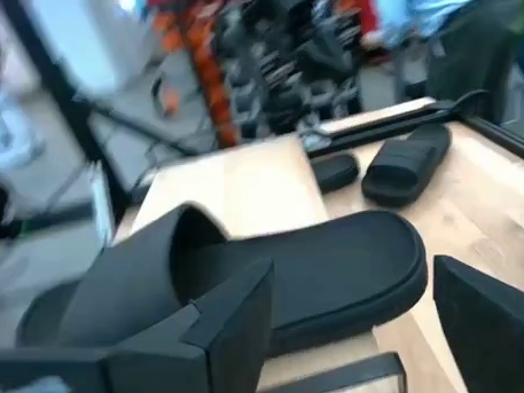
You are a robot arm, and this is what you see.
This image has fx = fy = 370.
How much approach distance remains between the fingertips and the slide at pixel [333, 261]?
10.3 cm

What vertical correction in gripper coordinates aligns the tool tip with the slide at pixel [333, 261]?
5.3 cm down

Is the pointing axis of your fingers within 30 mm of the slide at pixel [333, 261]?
no

